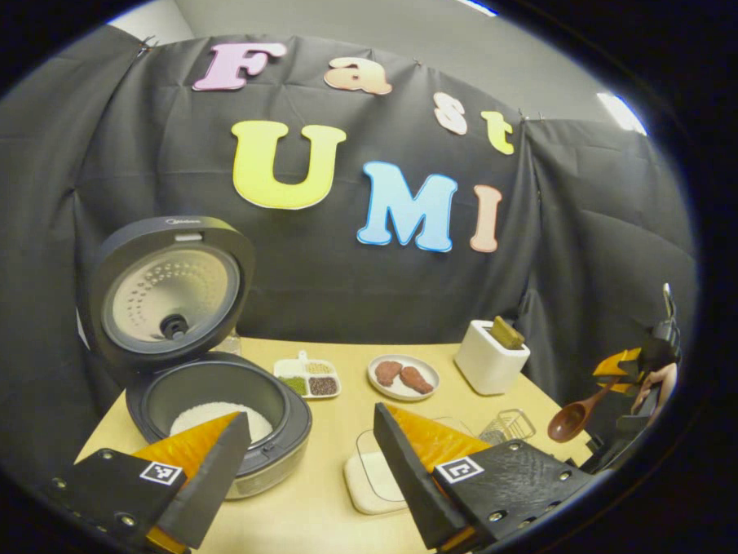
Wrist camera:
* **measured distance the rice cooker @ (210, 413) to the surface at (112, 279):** 34.0 centimeters
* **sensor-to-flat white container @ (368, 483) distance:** 33.2 centimeters
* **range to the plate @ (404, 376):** 74.4 centimeters
